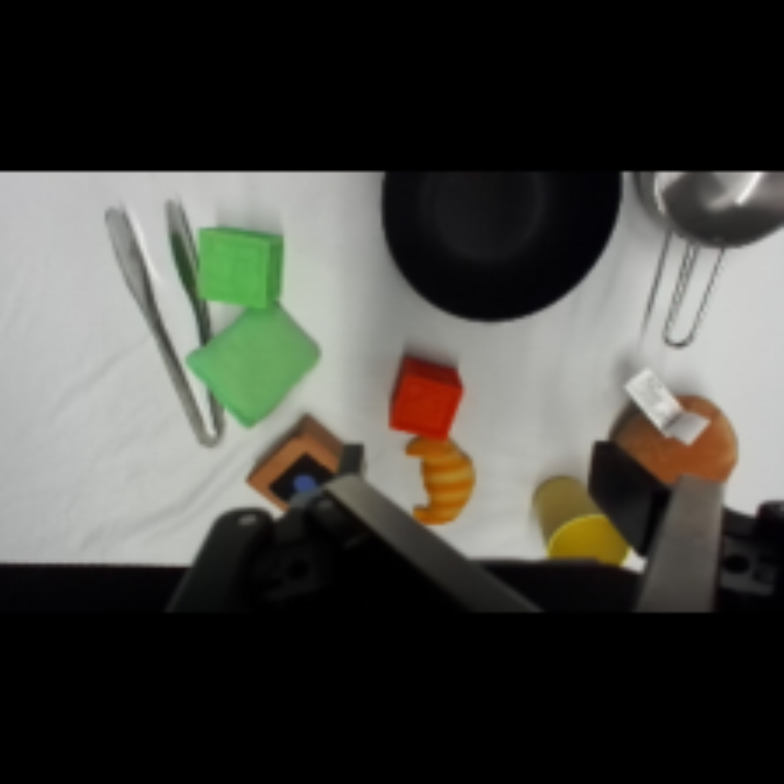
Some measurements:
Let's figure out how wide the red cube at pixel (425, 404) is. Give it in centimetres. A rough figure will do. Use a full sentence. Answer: The real width of the red cube at pixel (425, 404) is roughly 6 centimetres.
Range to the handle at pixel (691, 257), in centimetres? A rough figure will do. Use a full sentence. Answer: The camera is separated from the handle at pixel (691, 257) by 39 centimetres.
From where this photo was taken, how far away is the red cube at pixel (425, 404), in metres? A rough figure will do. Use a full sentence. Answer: The red cube at pixel (425, 404) lies at roughly 0.39 metres from the camera.
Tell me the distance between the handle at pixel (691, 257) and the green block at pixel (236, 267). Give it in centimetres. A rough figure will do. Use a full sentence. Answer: In the real scene, the handle at pixel (691, 257) and the green block at pixel (236, 267) are separated by 40 centimetres, point to point.
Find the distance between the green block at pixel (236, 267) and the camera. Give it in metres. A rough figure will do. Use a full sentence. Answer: The green block at pixel (236, 267) is at a depth of 0.35 metres.
